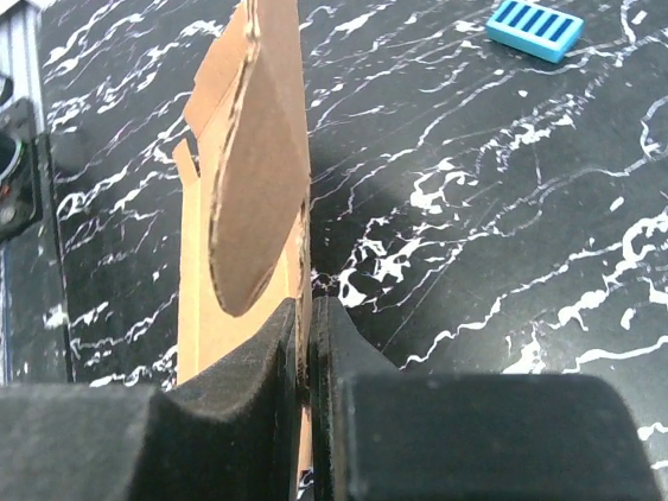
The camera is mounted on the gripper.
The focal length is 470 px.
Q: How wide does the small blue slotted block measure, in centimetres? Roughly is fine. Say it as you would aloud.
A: three centimetres
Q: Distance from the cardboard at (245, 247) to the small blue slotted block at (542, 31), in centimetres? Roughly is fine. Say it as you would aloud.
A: thirty-one centimetres
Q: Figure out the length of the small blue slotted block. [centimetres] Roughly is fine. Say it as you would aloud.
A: six centimetres
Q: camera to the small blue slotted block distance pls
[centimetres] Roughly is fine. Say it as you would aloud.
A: thirty-two centimetres
